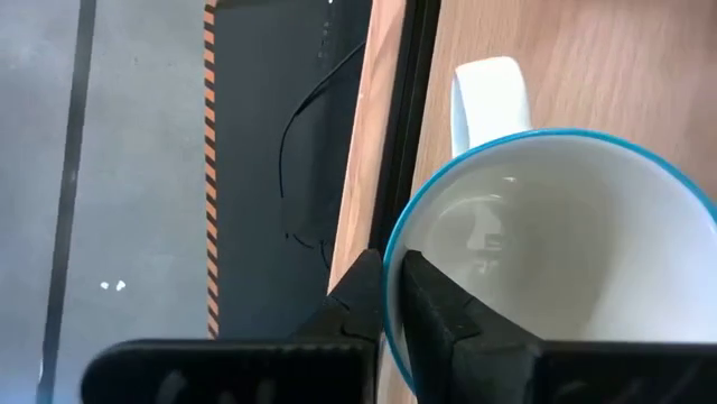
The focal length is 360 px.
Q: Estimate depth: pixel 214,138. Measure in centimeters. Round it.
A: Approximately 117 centimeters.
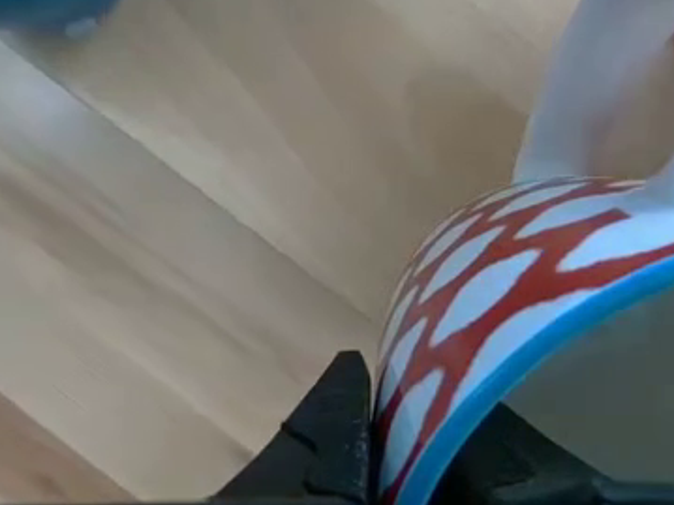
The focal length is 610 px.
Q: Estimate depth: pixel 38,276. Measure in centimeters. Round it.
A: Approximately 23 centimeters.
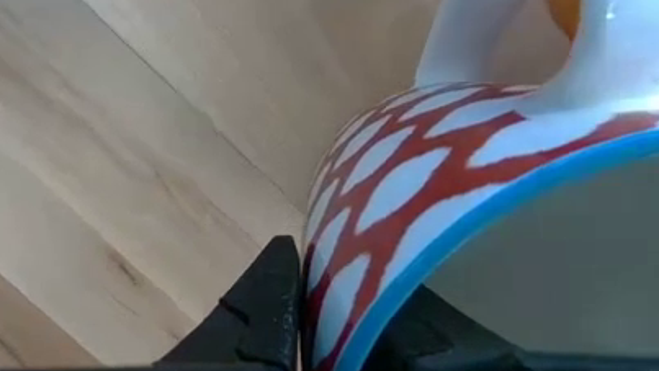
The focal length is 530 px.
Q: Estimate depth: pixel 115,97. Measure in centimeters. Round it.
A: Approximately 20 centimeters.
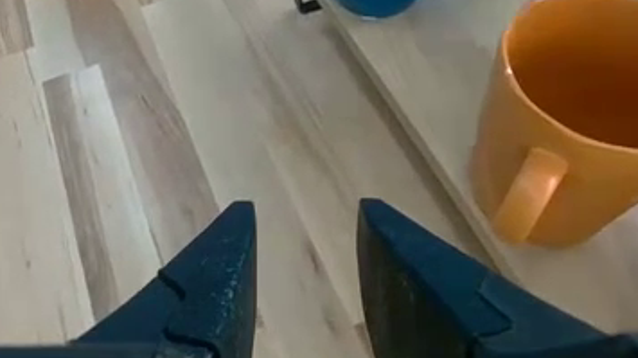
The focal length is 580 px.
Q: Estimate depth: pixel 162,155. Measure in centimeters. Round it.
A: Approximately 38 centimeters.
